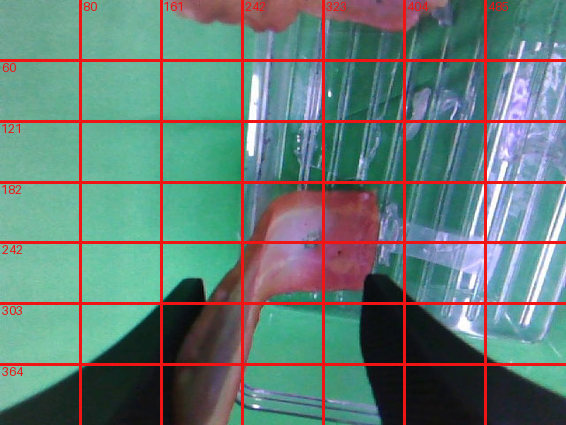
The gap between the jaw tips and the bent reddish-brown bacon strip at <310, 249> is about 56 mm.
